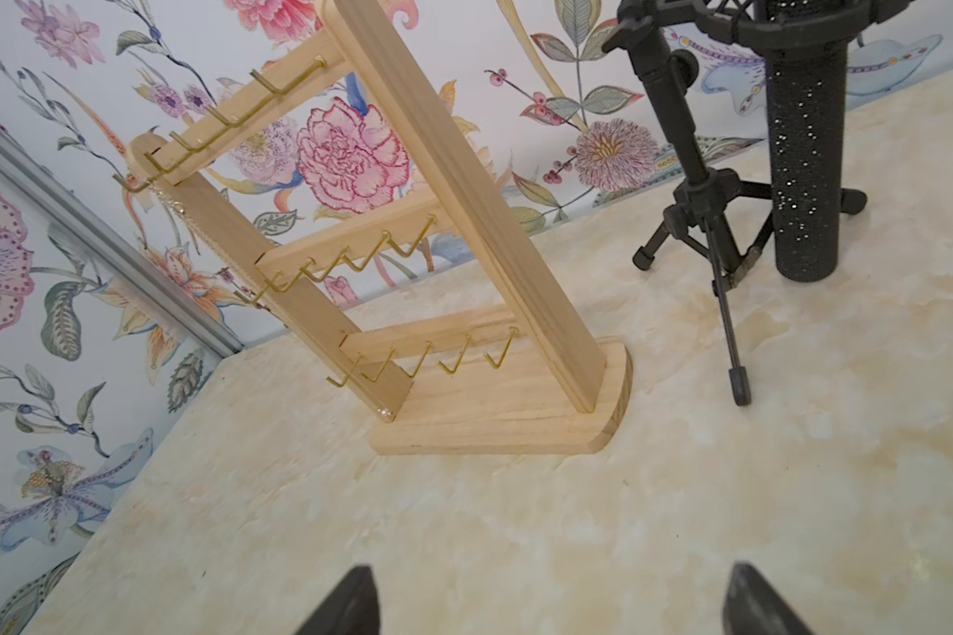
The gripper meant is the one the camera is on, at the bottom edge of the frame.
how far do the fingers have to go forward to get to the light-wood jewelry display stand at <538, 401>
a. 900 millimeters
b. 492 millimeters
c. 269 millimeters
d. 147 millimeters
c
How much do the fingers need to go left or right to get in line with the light-wood jewelry display stand at <538, 401>?
Left 12 millimeters
Report the distance the tripod at <666, 70> lies ahead of the fingertips along the gripper's heading.
a. 251 millimeters
b. 502 millimeters
c. 1003 millimeters
a
Please state the horizontal and vertical adjustment that aligns the gripper's axis with the tripod at <666, 70>.
a. right 61 millimeters, down 60 millimeters
b. right 61 millimeters, up 60 millimeters
c. left 61 millimeters, down 60 millimeters
d. left 61 millimeters, up 60 millimeters
b
